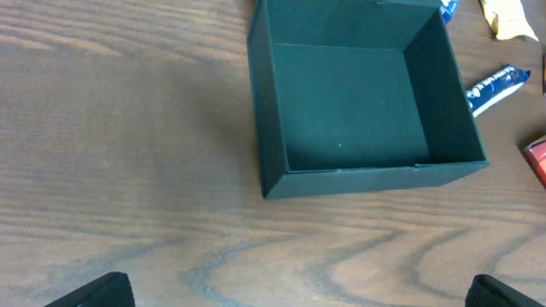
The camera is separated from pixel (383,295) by 340 millimetres.
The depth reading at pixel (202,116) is 369 millimetres.
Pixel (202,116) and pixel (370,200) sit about 192 millimetres from each other.
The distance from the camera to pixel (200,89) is 379 millimetres.
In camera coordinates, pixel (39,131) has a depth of 333 millimetres.
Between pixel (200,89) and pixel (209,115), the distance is 30 millimetres.
